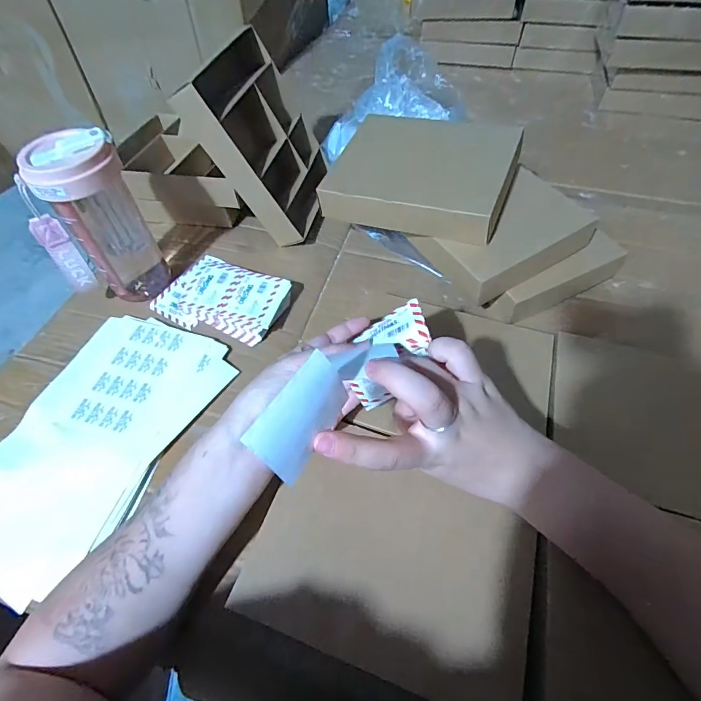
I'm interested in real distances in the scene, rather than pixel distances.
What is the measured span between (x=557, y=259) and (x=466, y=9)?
0.692 metres

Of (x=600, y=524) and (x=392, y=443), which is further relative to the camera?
(x=600, y=524)

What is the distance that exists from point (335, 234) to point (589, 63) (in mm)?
687

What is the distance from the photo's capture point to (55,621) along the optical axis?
10.66 inches

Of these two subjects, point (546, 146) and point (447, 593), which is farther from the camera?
point (546, 146)

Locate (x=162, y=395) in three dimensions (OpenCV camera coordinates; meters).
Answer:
(-0.192, 0.046, 0.422)

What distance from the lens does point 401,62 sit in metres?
0.623

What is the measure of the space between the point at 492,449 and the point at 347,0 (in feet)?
4.673

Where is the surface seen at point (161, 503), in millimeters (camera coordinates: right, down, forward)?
(-135, 109, 296)

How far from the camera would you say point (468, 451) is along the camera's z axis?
27.3 centimetres

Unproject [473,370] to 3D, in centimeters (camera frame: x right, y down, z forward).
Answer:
(8.3, 1.3, 27.9)

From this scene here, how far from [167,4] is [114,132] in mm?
262

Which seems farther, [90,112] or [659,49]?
[90,112]

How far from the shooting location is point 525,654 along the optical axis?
0.903ft

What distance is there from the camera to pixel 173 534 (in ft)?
0.954

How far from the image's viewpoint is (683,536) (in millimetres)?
270

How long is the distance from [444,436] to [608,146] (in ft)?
2.367

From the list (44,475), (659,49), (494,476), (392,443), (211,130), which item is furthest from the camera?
(659,49)

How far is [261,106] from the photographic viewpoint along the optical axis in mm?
513

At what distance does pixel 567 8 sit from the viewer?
78.8cm

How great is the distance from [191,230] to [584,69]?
2.761 feet

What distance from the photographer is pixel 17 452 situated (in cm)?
38.7

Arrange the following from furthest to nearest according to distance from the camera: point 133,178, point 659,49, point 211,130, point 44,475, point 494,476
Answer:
point 659,49 > point 133,178 > point 211,130 > point 44,475 > point 494,476
